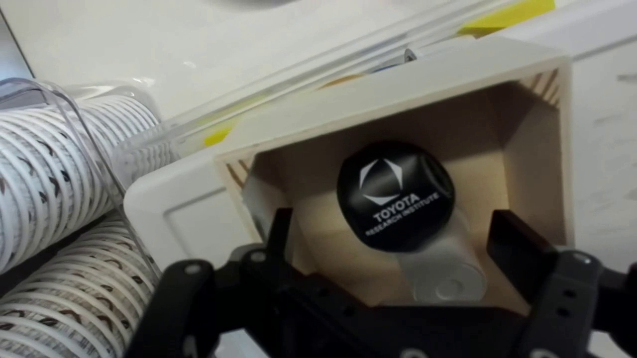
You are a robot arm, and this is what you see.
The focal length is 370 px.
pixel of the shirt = not visible
